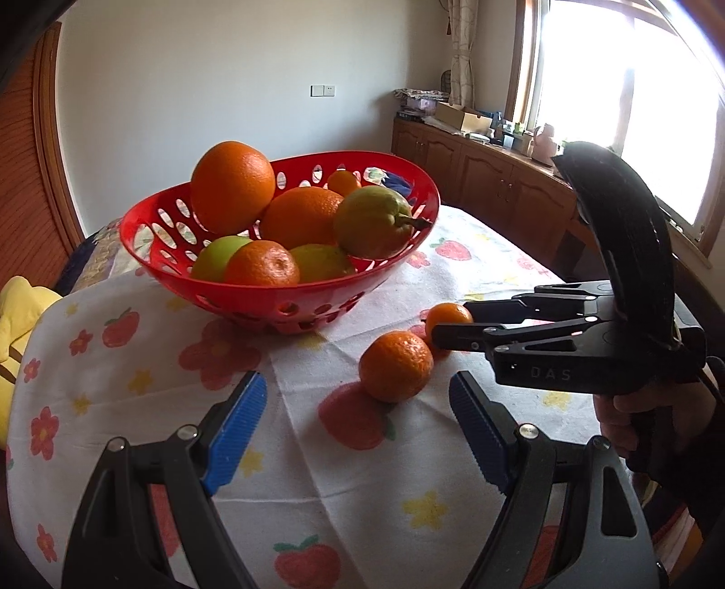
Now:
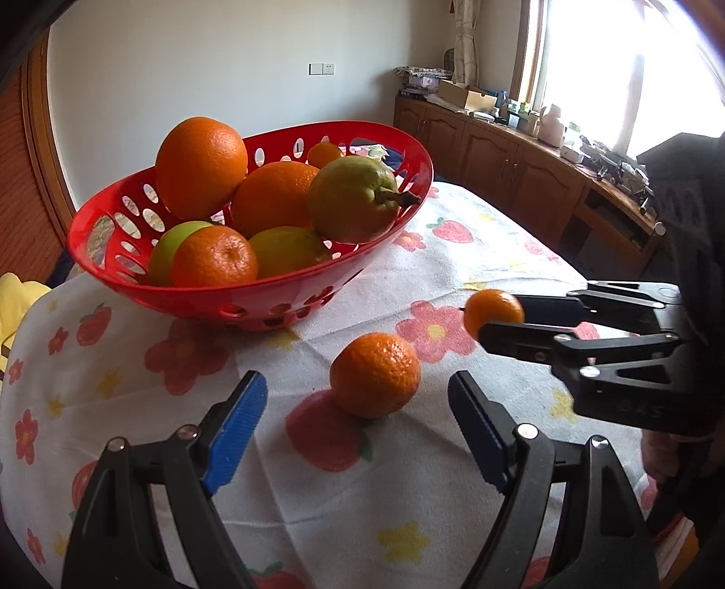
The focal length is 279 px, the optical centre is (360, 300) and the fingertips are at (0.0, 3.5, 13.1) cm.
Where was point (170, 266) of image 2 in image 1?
[223, 271]
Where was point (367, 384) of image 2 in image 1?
[392, 371]
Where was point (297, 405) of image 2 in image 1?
[327, 396]
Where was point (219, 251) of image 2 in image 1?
[271, 261]
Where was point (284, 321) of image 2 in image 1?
[314, 325]
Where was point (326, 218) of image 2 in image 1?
[351, 237]
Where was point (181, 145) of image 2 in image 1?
[218, 167]
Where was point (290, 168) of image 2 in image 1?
[316, 194]
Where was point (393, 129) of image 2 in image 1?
[402, 160]
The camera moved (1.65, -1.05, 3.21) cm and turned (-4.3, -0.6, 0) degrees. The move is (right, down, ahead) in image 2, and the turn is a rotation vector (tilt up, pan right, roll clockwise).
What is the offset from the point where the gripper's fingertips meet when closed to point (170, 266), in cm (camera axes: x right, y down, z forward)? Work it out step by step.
Same point in image 1: (223, 271)
Lens distortion: too large to triangulate
Estimated depth ≈ 13.0 cm
Right of the camera ≈ -10.7 cm
Down from the camera ≈ -1.9 cm
Offset = (right, down, depth) - fingertips = (-10.7, -1.9, 13.0) - (0.0, 3.5, 13.1) = (-10.7, -5.4, -0.1) cm
Between the fingers? no
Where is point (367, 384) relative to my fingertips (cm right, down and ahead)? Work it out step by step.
Same point in image 1: (392, 371)
Lens distortion: small
Corrected for the turn = (392, 371) rotated by (4.3, 0.6, 0) degrees = (394, 349)
Disparity in y = 349 - 384 = -35 px
Pixels from centre = 349 - 300 = 49 px
Depth = (focal length * move down - pixels from centre * move ahead) / disparity = (279 * (-1.05) - 49 * 3.21) / (-35) = (-292.95 - 157.29) / (-35) = -450.24 / (-35) = 12.9 cm
Right of the camera = (x - centre x) * depth / focal length = (367 - 360) * 12.9 / 279 = 0.3 cm
Down from the camera = (y - centre y) * depth / focal length = (384 - 300) * 12.9 / 279 = 3.9 cm
Offset = (right, down, depth) - fingertips = (0.3, 3.9, 12.9) - (0.0, 3.5, 13.1) = (0.3, 0.4, -0.2) cm
Between the fingers? yes
